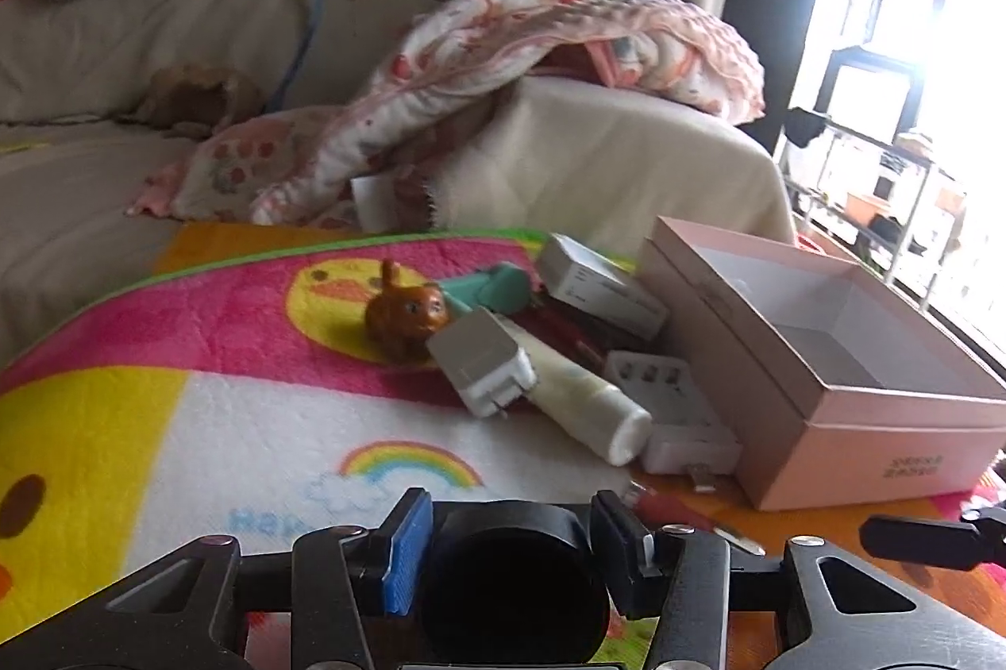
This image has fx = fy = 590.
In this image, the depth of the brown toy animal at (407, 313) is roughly 27.5 cm.
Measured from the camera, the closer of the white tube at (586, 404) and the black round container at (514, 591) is the black round container.
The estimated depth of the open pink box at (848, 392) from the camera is 22.0 cm.
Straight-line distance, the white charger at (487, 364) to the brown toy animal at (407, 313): 4.8 cm.
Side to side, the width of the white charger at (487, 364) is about 3.4 cm.
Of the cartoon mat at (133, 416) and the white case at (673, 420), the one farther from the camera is the white case.
